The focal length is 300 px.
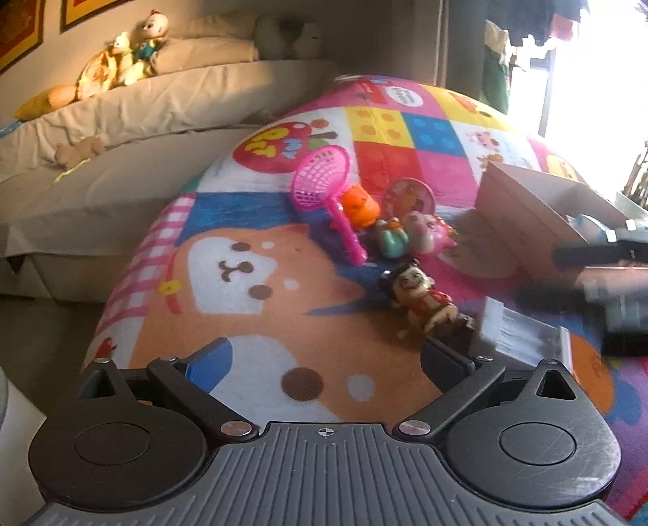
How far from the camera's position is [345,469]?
0.159ft

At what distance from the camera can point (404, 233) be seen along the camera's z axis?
0.243m

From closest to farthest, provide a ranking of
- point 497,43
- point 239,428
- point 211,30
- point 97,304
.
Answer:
point 239,428 < point 97,304 < point 211,30 < point 497,43

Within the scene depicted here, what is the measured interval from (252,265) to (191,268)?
1.95 inches

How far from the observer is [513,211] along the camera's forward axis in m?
0.270

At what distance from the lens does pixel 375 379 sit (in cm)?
16.1

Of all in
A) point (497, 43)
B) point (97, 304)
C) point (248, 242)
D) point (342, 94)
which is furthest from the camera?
point (497, 43)

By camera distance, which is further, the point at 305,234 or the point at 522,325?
the point at 305,234

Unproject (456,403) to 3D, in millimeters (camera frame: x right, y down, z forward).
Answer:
(35, 36, 70)

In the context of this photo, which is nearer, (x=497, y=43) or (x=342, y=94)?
(x=342, y=94)

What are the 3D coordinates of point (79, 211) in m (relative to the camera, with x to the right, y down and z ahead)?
(-0.644, -0.148, 0.596)

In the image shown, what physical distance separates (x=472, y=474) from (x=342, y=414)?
10.8cm

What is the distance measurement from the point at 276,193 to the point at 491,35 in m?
1.558

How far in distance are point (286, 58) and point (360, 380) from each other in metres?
1.245

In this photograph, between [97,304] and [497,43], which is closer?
[97,304]

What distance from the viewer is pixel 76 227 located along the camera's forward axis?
61.8cm

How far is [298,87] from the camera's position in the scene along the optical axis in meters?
1.015

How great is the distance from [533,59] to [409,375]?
3.124 metres

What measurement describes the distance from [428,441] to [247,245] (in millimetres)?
231

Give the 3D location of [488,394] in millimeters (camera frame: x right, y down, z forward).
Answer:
(50, 39, 76)

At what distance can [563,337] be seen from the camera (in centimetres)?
16.0

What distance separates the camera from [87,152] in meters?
0.918

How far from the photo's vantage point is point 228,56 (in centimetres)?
93.6
